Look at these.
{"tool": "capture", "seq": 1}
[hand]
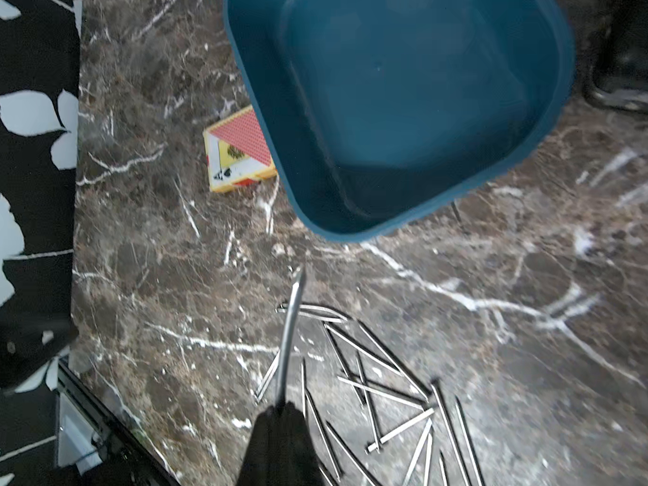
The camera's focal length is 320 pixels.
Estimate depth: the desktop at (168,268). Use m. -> The camera sees the desktop at (168,268) at a depth of 0.408 m.
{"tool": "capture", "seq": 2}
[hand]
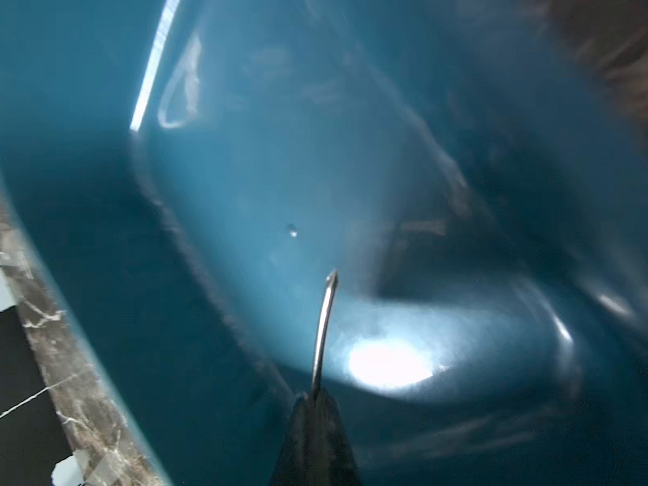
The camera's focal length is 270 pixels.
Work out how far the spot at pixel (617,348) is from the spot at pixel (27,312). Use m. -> The 3D distance between the spot at pixel (617,348) and the spot at pixel (27,312) comes to 0.633 m.
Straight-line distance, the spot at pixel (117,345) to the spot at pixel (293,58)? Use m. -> The Euclidean distance from the spot at pixel (117,345) to the spot at pixel (293,58) measures 0.137 m.
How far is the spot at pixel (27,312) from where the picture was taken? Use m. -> The camera is separated from the spot at pixel (27,312) by 0.396 m.
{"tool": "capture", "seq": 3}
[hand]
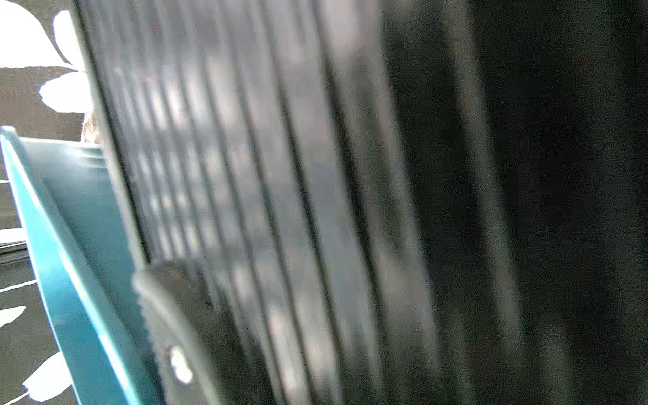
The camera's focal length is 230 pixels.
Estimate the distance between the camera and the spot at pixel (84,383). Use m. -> The depth at the spot at pixel (84,383) is 0.169 m.
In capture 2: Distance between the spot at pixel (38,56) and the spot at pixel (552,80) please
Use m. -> Going straight from the spot at pixel (38,56) to the spot at pixel (552,80) covers 0.178 m.
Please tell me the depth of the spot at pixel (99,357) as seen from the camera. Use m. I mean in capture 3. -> In camera coordinates, the spot at pixel (99,357) has a depth of 0.183 m.
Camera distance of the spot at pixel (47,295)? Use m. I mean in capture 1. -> As far as I can tell, the spot at pixel (47,295) is 0.568 m from the camera.
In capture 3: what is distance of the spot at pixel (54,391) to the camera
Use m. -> Looking through the camera, the spot at pixel (54,391) is about 0.476 m away.
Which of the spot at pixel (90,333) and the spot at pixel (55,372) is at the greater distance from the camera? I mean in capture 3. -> Out of the spot at pixel (90,333) and the spot at pixel (55,372), the one further from the camera is the spot at pixel (55,372).
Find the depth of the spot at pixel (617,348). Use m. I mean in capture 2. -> The spot at pixel (617,348) is at a depth of 0.081 m.
